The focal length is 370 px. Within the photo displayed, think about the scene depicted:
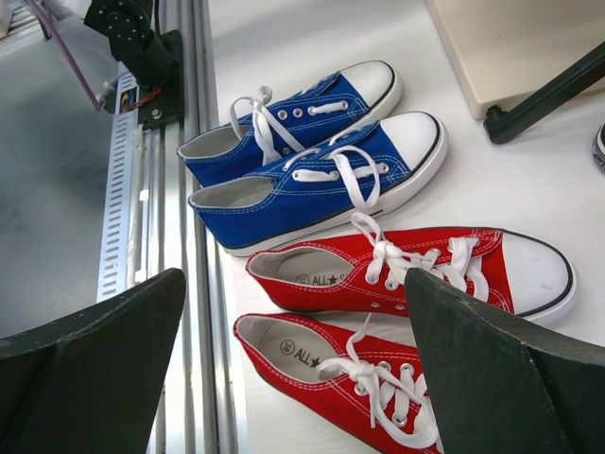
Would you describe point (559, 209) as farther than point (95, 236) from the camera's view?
No

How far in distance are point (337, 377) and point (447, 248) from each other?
13.3cm

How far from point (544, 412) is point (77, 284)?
490 millimetres

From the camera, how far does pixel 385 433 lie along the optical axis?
0.795 feet

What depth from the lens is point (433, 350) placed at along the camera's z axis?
12.0 centimetres

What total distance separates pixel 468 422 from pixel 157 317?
3.82 inches

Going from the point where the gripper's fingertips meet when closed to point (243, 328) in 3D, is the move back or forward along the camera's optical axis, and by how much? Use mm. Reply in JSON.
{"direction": "forward", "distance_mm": 139}

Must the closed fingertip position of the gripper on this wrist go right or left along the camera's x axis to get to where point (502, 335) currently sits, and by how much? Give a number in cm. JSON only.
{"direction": "right", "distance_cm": 4.8}

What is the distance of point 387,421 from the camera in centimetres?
23.5

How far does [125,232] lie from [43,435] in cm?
42.1

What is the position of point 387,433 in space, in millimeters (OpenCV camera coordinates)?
(56, 134, 241)

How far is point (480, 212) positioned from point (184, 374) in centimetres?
32.1

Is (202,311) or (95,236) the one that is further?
(95,236)

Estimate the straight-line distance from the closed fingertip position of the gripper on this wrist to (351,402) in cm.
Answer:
14.8

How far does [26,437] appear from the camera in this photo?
0.217ft

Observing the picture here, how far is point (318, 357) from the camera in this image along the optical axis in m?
0.310

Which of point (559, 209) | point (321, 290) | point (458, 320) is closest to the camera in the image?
point (458, 320)

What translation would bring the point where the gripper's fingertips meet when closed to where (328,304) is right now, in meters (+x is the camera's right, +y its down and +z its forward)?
(0.025, 0.040, 0.151)

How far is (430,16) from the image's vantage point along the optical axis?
46.8cm

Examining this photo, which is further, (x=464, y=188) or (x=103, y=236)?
(x=103, y=236)

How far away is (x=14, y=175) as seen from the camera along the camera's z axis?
565 mm

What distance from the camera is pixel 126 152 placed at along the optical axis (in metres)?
0.515

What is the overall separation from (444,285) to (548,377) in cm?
5.9

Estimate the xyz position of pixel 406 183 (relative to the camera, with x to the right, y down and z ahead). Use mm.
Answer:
(96, -44, 343)

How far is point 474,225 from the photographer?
1.117ft

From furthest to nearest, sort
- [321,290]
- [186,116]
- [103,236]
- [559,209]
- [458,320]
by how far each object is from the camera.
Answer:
[186,116] → [103,236] → [559,209] → [321,290] → [458,320]

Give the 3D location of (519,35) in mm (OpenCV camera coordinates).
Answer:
(228, -204, 384)
